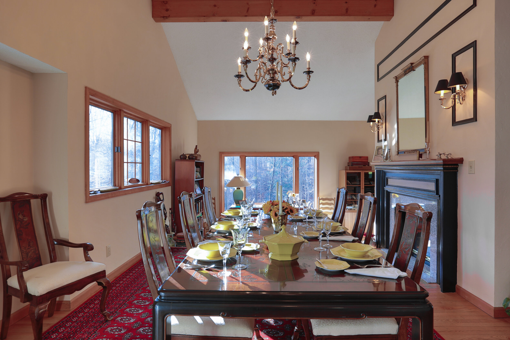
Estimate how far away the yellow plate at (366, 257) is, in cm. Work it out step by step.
Edge pixels: (330, 250), (383, 254)
Real size ≈ 31.1 cm
Size in the image = sqrt((383 - 330)^2 + (254 - 250)^2) = 53 px
Focal length ≈ 320 px
Depth = focal length * real size / size in the image = 320 * 31.1 / 53 = 187.8 cm
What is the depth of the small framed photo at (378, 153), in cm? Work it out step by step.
Edge pixels: (378, 146), (378, 161)
Real size ≈ 22.4 cm
Size in the image = 161 - 146 = 15 px
Depth = focal length * real size / size in the image = 320 * 22.4 / 15 = 477.9 cm
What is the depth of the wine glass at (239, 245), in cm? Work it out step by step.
Edge pixels: (239, 227), (241, 269)
Real size ≈ 23.4 cm
Size in the image = sqrt((241 - 239)^2 + (269 - 227)^2) = 42 px
Depth = focal length * real size / size in the image = 320 * 23.4 / 42 = 178.3 cm
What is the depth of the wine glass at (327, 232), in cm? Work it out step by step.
Edge pixels: (327, 221), (327, 249)
Real size ≈ 18.0 cm
Size in the image = 249 - 221 = 28 px
Depth = focal length * real size / size in the image = 320 * 18.0 / 28 = 205.7 cm
